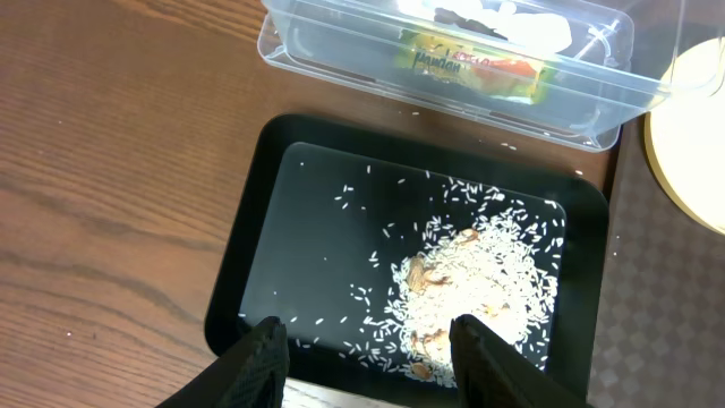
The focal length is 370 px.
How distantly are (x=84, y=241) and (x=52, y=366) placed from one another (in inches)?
3.90

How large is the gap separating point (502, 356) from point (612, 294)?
0.962 ft

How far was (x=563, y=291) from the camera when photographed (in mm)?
299

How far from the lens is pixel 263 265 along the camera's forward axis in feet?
0.99

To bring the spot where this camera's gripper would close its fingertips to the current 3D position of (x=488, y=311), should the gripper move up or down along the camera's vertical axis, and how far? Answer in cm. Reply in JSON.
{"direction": "down", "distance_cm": 5.0}

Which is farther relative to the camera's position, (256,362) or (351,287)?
(351,287)

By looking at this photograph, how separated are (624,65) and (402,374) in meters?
0.33

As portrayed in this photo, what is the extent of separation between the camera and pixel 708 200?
309 mm

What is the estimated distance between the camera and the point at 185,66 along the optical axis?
335 mm

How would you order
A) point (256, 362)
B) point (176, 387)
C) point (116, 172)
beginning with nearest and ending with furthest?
point (256, 362) → point (176, 387) → point (116, 172)

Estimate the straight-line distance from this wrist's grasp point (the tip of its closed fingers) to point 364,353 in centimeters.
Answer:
21.2

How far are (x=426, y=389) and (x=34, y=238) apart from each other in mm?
346

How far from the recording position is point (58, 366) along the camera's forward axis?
288 millimetres

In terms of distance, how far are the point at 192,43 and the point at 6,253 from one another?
237 millimetres

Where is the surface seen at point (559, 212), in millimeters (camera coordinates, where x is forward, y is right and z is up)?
(312, 165, -7)

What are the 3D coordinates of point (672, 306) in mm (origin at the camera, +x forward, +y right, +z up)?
(297, 251, -83)

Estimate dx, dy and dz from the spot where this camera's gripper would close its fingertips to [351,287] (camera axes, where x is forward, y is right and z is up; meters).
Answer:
(0.203, -0.010, -0.033)

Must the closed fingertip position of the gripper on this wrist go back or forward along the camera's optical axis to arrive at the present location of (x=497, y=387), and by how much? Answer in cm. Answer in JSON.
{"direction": "back", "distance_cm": 3.4}

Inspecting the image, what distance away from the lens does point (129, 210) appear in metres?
0.31

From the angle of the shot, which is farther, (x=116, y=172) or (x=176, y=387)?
(x=116, y=172)

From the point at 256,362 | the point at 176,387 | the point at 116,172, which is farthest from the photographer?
the point at 116,172

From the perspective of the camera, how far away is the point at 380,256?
0.30 metres

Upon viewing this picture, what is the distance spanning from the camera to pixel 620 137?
0.32 metres

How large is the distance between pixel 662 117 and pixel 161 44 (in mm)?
455

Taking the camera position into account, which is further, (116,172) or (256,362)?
(116,172)

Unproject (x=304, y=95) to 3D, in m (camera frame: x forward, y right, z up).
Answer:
(0.330, -0.055, 0.098)

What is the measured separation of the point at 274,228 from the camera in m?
0.31
